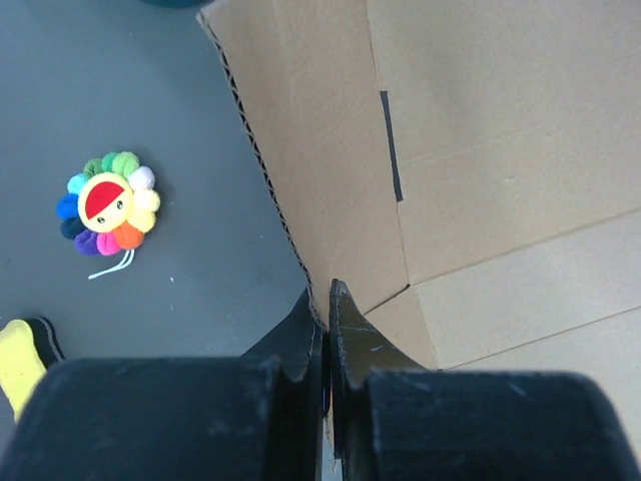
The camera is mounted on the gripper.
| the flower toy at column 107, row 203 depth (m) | 0.25 |
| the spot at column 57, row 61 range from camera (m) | 0.28 |
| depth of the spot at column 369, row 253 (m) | 0.23 |
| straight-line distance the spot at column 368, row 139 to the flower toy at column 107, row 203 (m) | 0.17 |
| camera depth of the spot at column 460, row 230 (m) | 0.24 |
